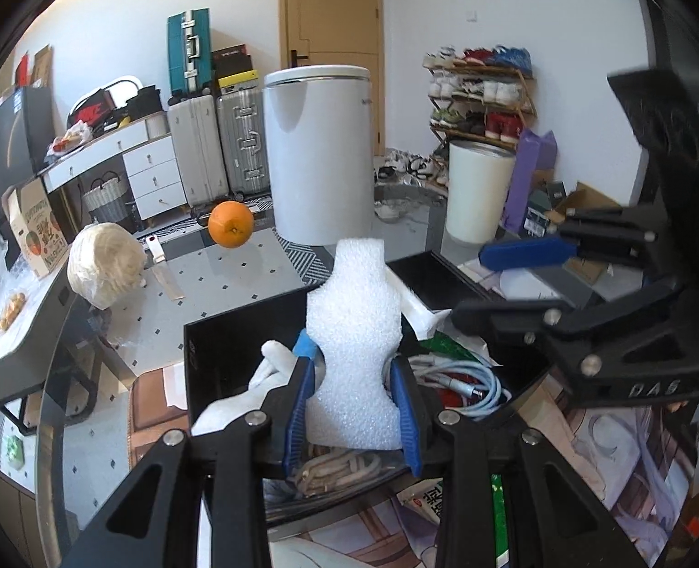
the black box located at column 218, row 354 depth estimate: 15.7 cm
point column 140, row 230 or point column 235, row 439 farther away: point column 140, row 230
